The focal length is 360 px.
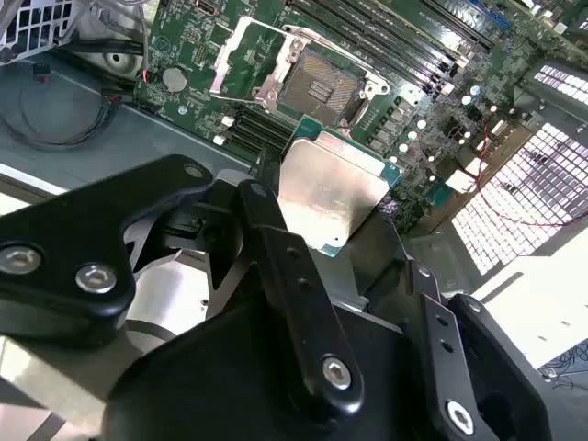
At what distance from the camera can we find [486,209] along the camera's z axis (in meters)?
0.309

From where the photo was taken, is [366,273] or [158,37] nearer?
[366,273]

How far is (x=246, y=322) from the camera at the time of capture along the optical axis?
0.072 metres

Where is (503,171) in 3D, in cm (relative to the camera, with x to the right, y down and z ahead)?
(18.1, -4.0, 30.9)

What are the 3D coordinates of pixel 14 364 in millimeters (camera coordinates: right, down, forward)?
(-46, 24, 59)

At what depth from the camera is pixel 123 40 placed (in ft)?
1.004

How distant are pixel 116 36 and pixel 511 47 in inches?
12.90

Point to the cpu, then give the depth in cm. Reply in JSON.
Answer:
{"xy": [331, 188], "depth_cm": 15.1}

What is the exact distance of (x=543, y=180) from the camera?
0.884 feet

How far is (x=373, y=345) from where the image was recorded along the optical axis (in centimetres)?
8.2

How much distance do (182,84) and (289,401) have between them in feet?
0.991

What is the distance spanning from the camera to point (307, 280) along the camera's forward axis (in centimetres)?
8.0

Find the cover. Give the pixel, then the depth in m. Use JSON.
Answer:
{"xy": [236, 60], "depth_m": 0.301}

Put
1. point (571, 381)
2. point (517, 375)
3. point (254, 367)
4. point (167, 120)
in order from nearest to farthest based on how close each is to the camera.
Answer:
point (254, 367) → point (517, 375) → point (167, 120) → point (571, 381)

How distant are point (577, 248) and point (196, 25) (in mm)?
310

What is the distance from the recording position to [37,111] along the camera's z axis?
0.254 m

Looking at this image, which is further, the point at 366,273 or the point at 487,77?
the point at 487,77

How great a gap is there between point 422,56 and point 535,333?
455 millimetres

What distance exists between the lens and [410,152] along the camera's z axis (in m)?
0.344
